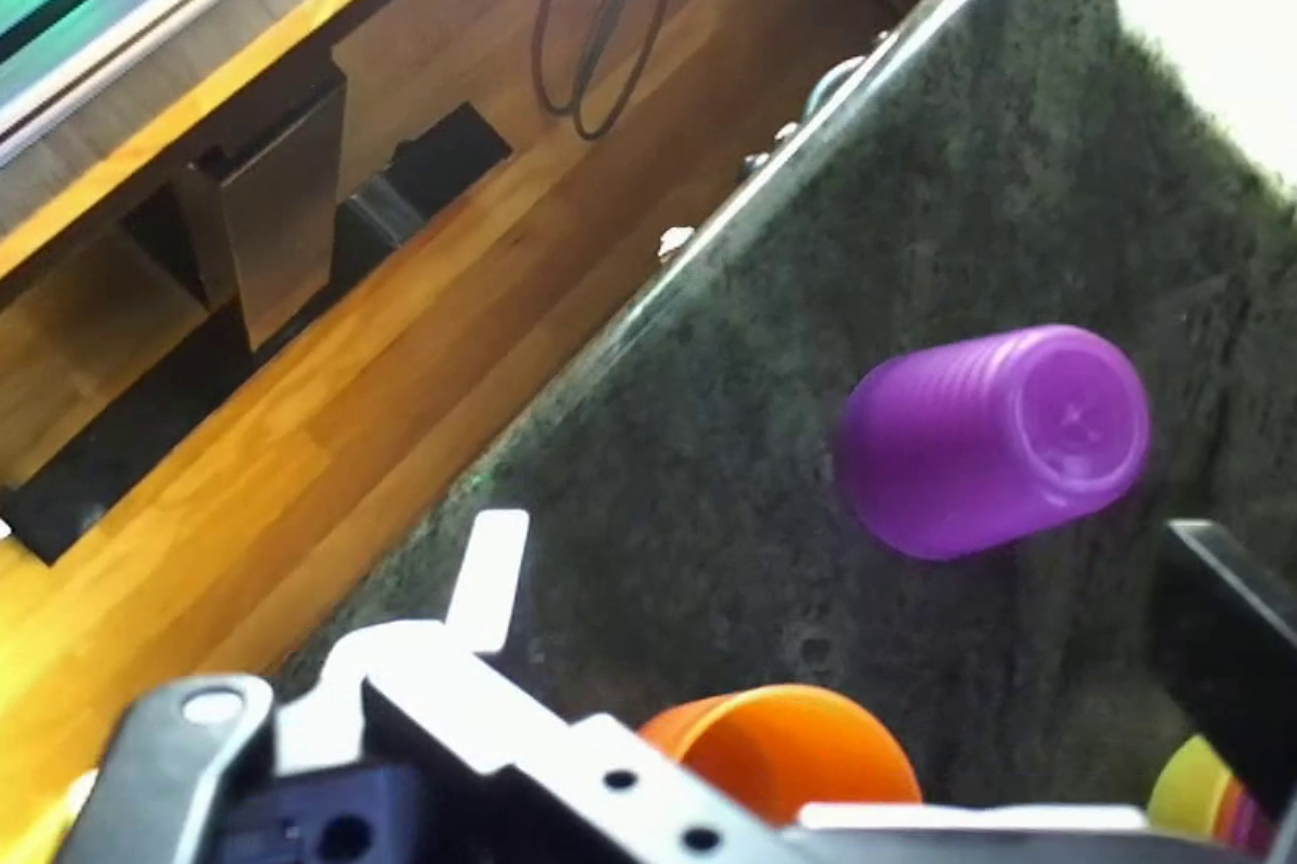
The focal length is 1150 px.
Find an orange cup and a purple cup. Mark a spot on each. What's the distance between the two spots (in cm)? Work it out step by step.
Orange cup: pixel (786, 745), depth ≈ 32.6 cm
Purple cup: pixel (995, 427), depth ≈ 33.7 cm
Offset across the image ≈ 11.0 cm
Depth offset = 33.7 − 32.6 = 1.1 cm
Total distance = √(offset across the image² + depth offset²) = √(11.0² + 1.1²) = 11.1 cm
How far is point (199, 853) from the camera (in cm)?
9.1
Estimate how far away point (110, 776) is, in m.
0.100
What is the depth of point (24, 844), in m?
1.157
